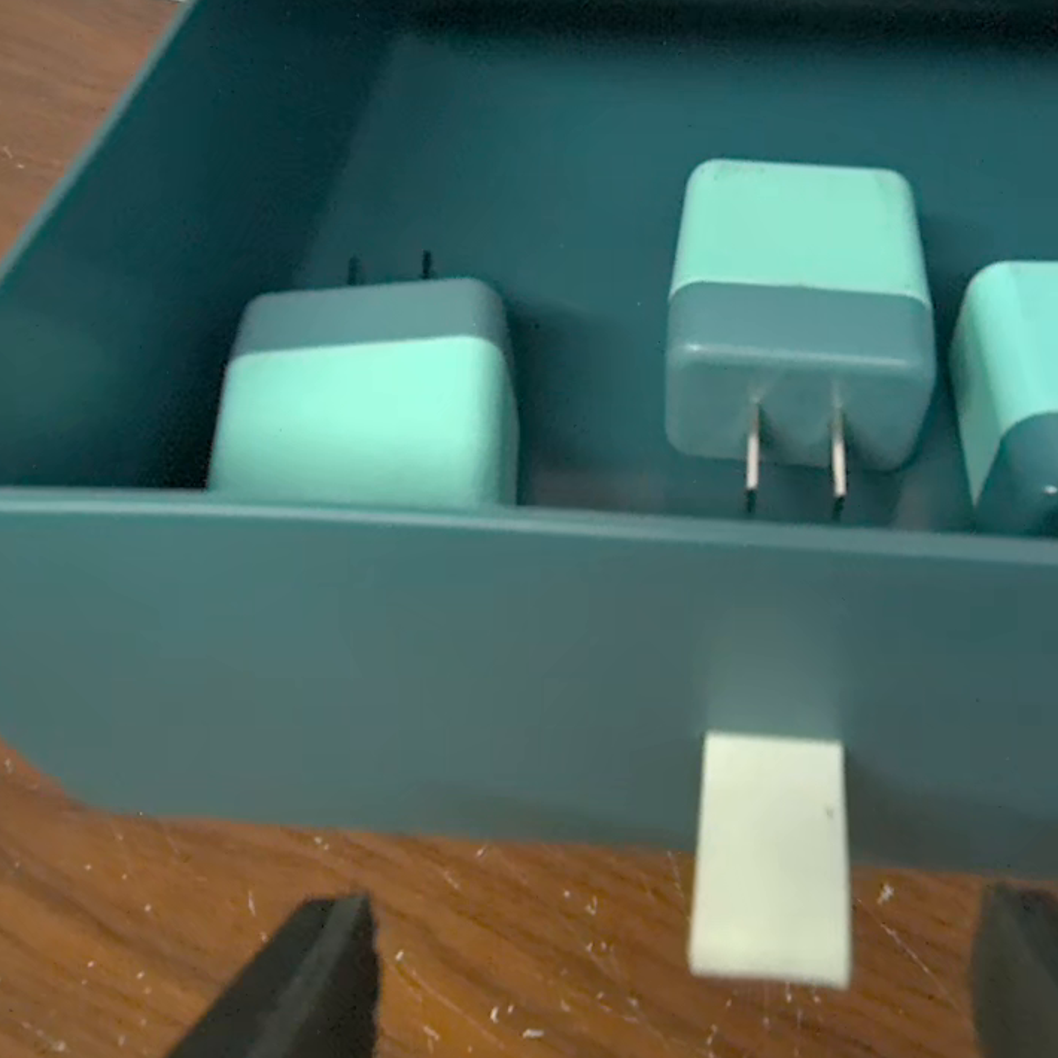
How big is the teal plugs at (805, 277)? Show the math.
Physical size: about 5.0 cm
Opposite edges: (794, 465), (813, 165)
Apparent size = sqrt((813 - 794)^2 + (465 - 165)^2) = 301 px
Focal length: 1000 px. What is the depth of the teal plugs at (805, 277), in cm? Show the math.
Depth = focal length * physical size / apparent size = 1000 * 5.0 / 301 = 16.6 cm
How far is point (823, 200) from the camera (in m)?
0.172
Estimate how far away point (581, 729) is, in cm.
11.2
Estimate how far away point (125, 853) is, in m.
0.289
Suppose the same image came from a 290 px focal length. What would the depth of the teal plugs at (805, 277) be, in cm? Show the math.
Depth = focal length * physical size / apparent size = 290 * 5.0 / 301 = 4.8 cm
